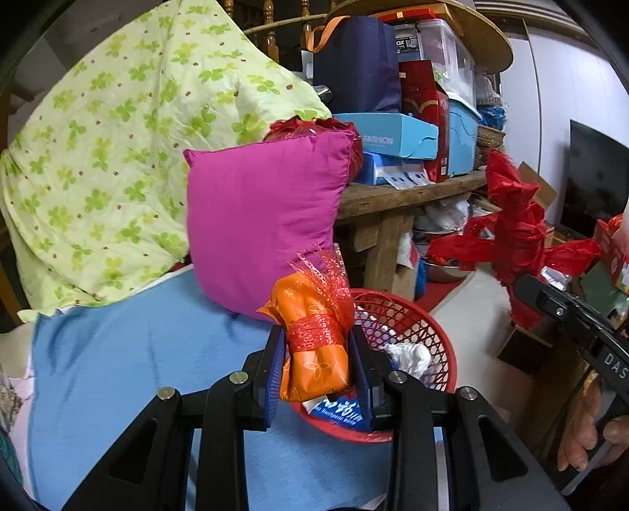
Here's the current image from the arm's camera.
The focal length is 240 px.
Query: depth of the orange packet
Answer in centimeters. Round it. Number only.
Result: 10
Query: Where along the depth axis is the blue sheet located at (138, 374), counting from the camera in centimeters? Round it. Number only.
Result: 38
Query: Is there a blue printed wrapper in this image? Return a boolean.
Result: True
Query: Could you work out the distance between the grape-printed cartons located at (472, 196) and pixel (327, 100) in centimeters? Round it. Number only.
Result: No grape-printed cartons in this image
